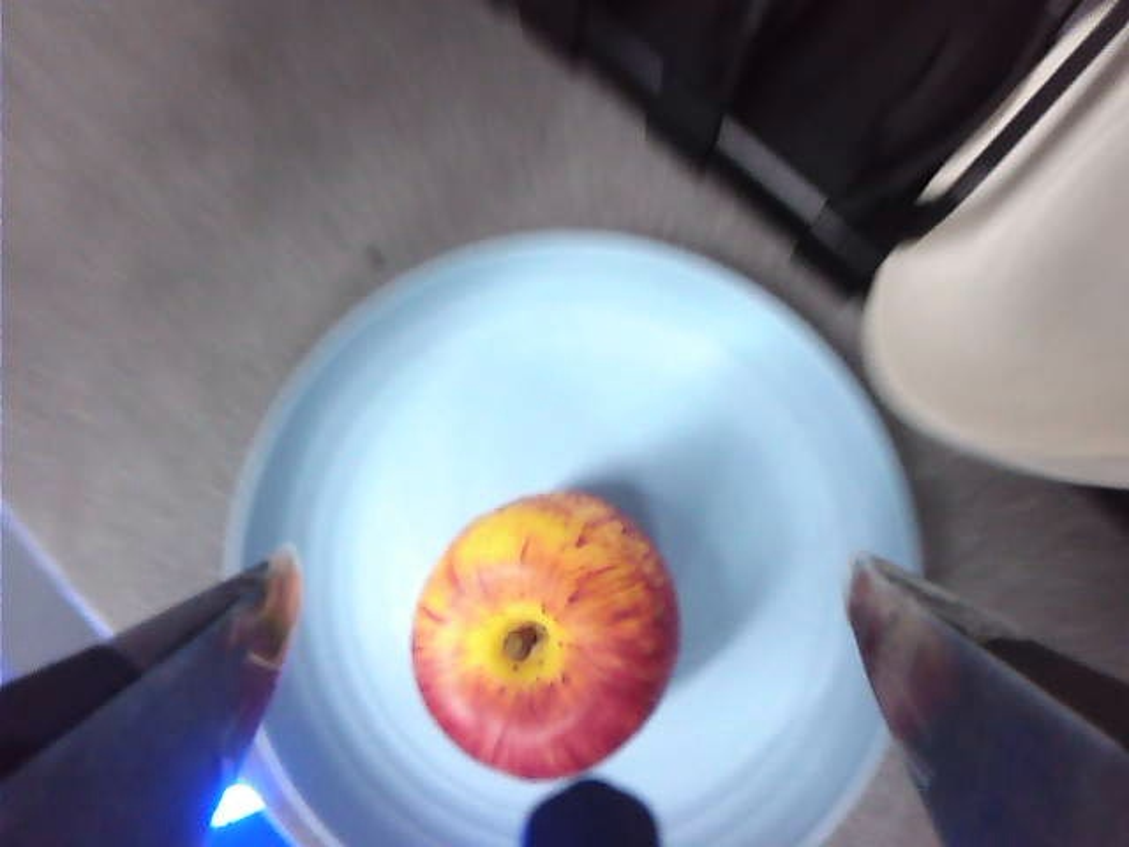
1. Confirm or deny: the apple is wider than 4 inches. Return a boolean.
false
2. How far is the apple at (547, 613) from the blue plate at (613, 366), in inches?
My estimate is 3.9 inches.
3. In this image, which is closer: the blue plate or the apple?
Pretty sure it's the apple.
